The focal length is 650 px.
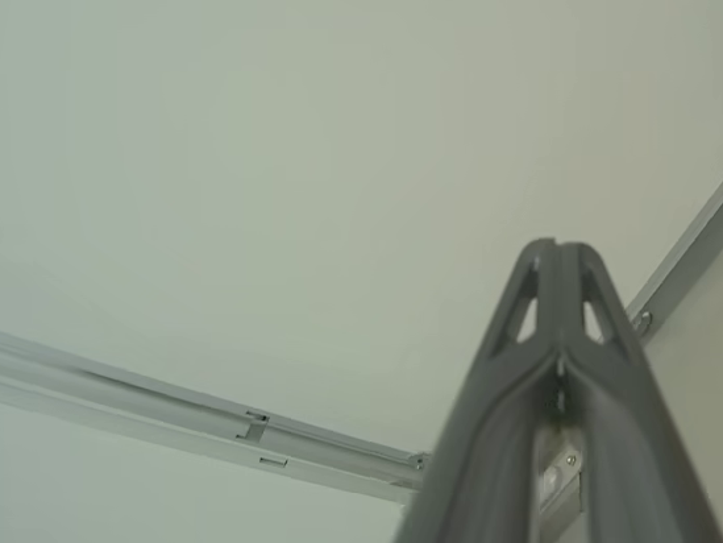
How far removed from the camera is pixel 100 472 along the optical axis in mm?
910

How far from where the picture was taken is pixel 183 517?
36.26 inches

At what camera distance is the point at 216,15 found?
647 mm

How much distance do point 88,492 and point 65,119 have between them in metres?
0.464

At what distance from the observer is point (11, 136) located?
72.8 centimetres

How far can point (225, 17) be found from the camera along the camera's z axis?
64.7 centimetres

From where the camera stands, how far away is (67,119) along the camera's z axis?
71.4 cm

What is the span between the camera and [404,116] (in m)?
0.682

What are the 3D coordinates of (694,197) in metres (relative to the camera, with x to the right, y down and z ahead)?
(0.395, -0.085, 0.704)

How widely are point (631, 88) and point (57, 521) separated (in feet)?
2.807

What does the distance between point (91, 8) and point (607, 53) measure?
0.498 metres

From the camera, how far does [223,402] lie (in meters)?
0.931

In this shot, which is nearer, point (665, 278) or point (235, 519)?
point (665, 278)

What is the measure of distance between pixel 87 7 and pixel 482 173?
0.410 meters

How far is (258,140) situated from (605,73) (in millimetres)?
372

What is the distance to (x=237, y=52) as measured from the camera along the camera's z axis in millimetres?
663

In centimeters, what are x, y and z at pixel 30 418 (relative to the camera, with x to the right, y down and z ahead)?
(-37.6, 16.9, 89.1)

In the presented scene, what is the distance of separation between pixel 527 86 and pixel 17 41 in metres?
0.485

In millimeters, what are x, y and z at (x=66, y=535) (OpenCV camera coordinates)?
(-346, 318, 922)
